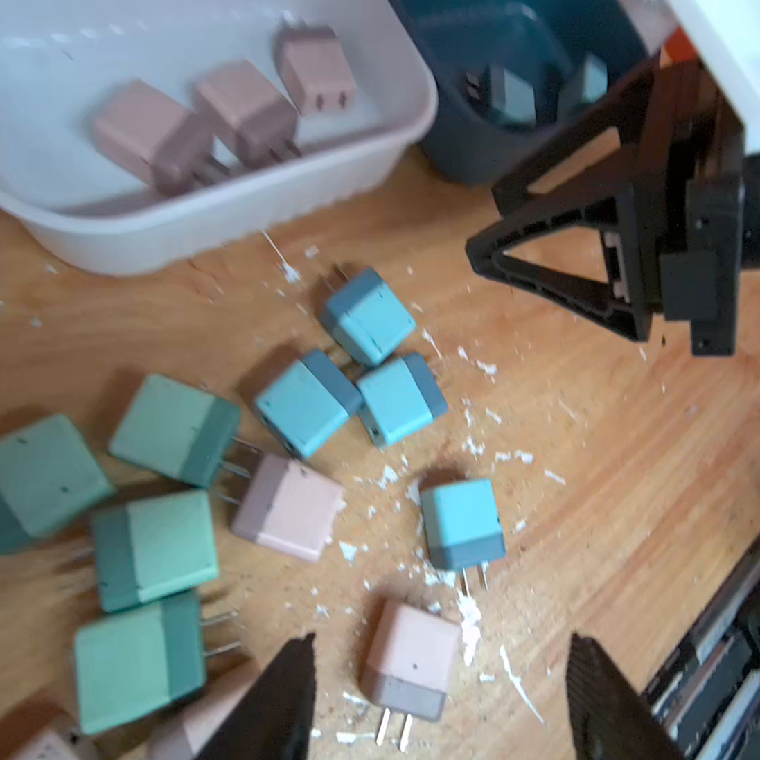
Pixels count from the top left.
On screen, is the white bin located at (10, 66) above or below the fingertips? In the picture, the white bin located at (10, 66) is above the fingertips.
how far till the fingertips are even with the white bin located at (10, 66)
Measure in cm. Looks like 24 cm.
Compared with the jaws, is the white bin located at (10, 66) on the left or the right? Left, that's it.
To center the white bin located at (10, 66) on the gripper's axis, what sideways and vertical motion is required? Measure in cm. The gripper should go 23 cm left and 12 cm up.
